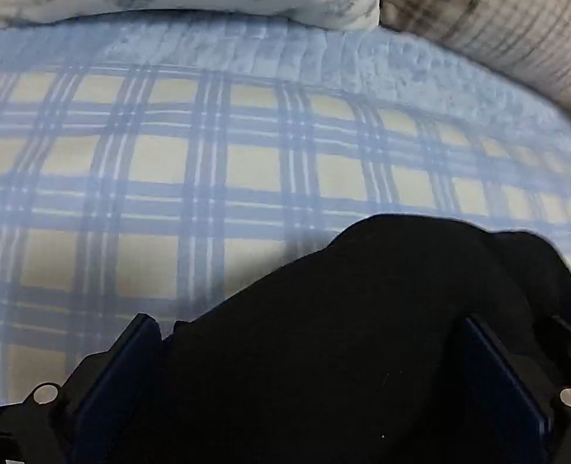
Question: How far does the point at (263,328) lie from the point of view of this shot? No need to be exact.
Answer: Around 114 mm.

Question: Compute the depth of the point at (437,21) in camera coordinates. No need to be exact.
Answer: Around 296 mm.

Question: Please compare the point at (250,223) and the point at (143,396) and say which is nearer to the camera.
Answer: The point at (143,396).

